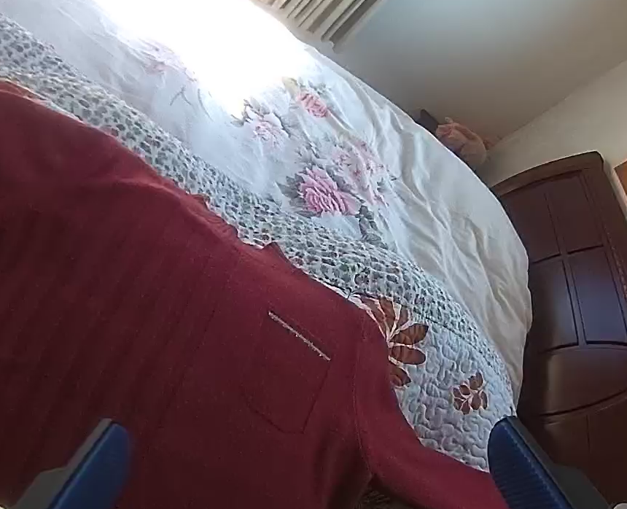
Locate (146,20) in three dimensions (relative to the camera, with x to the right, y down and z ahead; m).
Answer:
(-0.395, -0.568, 0.919)

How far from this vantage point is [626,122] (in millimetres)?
1456

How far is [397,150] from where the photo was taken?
1.230 metres

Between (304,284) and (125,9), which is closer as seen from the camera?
(304,284)

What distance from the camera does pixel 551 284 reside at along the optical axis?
1269 mm

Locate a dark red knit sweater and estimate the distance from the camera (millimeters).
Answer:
(105, 350), 313 millimeters

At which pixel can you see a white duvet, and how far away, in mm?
(367, 160), 1104 mm

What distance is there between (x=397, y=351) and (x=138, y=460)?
15.95 inches

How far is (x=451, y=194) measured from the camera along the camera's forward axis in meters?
1.220

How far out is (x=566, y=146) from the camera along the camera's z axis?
5.556 ft

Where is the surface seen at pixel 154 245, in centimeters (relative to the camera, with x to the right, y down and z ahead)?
(-14.3, -1.0, 38.9)

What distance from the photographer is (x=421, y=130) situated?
134.4 cm

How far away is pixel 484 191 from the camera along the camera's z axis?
1288 millimetres

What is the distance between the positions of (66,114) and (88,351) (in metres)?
0.257

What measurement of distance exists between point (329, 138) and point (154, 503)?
93.2 centimetres

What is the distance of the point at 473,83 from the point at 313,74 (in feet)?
3.535

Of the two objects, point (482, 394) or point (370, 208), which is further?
point (370, 208)

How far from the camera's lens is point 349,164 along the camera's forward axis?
41.47 inches

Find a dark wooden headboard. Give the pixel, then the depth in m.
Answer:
[586,307], 1.144 m

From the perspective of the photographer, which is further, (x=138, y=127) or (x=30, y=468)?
(x=138, y=127)
